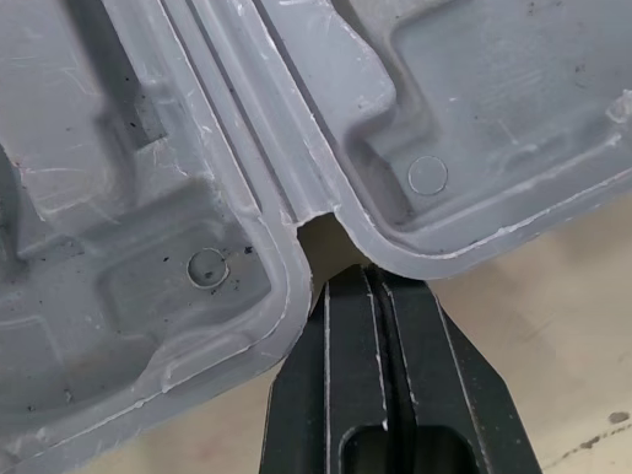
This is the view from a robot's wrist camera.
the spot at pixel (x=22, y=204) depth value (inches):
4.0
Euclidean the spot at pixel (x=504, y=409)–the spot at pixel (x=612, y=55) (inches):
3.2
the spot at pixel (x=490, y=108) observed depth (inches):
3.9
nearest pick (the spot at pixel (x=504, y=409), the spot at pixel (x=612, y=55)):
spot at pixel (x=504, y=409)
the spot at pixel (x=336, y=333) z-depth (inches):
2.8
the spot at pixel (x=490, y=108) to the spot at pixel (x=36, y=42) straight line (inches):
3.7
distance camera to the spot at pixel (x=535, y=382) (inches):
4.2
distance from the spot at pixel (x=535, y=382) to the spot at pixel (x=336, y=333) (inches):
2.4
